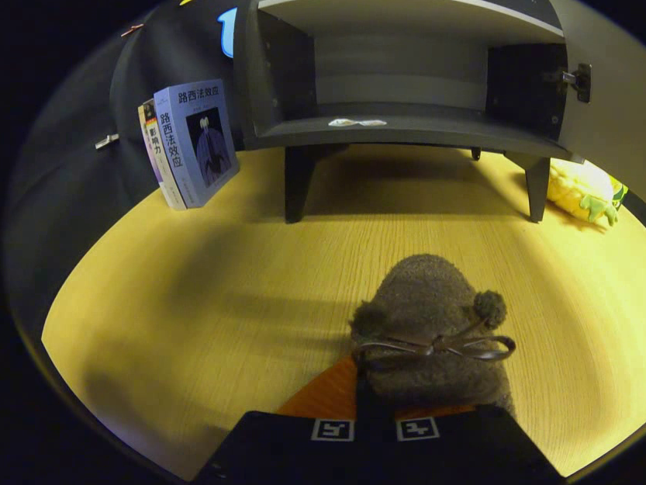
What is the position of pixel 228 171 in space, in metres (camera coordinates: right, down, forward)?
(-0.195, -0.160, 0.468)

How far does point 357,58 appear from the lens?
1.126ft

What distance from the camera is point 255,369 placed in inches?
7.02

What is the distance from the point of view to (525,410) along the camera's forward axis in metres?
0.10

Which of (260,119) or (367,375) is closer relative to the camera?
(367,375)

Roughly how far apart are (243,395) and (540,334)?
0.26 meters

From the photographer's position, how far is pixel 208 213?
37.8cm

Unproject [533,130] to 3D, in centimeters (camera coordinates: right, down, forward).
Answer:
(26.3, -17.7, 21.6)

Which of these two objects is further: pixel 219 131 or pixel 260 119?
pixel 219 131

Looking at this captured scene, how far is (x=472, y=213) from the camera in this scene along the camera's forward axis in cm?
29.0

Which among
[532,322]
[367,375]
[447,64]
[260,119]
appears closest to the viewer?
[367,375]

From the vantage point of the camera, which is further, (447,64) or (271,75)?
(447,64)

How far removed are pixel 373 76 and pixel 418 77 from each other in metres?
0.08

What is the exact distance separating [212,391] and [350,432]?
0.531 feet

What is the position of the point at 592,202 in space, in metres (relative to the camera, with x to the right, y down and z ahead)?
(0.374, -0.072, 0.202)

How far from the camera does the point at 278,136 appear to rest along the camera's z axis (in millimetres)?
216

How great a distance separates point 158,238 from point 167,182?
114 millimetres

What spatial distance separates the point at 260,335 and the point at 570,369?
27.5cm

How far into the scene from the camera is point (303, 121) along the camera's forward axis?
0.26 meters

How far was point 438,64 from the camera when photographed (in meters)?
0.32

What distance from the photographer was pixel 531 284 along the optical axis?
0.614 ft

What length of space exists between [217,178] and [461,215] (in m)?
0.42

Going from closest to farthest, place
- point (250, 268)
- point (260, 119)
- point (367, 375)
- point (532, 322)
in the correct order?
point (367, 375), point (532, 322), point (260, 119), point (250, 268)
